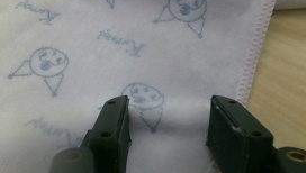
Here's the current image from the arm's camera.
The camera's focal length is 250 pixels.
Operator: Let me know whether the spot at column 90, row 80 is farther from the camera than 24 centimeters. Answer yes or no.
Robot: No
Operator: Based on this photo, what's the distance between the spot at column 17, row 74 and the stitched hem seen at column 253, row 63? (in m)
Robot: My estimate is 0.121 meters.
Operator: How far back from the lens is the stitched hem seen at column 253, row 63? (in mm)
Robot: Its depth is about 117 millimeters.
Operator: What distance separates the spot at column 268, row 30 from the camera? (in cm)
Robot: About 13.0 centimeters.
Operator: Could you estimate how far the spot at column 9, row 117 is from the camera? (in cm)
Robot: The camera is 11.9 centimeters from the spot at column 9, row 117.
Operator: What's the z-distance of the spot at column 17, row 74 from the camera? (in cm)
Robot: 13.0 centimeters or so.
